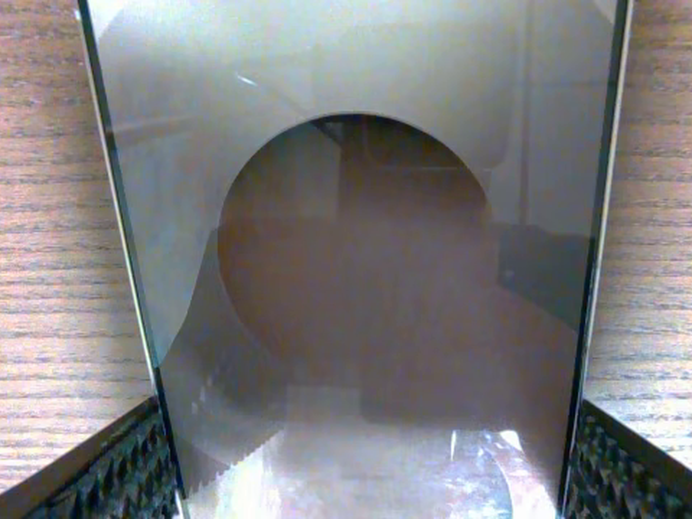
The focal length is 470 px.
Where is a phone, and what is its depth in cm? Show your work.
Pixel: (358, 143)
Edge pixels: (127, 258), (599, 258)
Size in the image = 599 − 127 = 472 px
True size ≈ 7.8 cm
Depth = focal length × true size ÷ size in the image = 470 × 7.8 ÷ 472 = 7.8 cm
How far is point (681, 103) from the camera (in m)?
0.076
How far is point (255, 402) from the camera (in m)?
0.087
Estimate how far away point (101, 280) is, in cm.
8.8
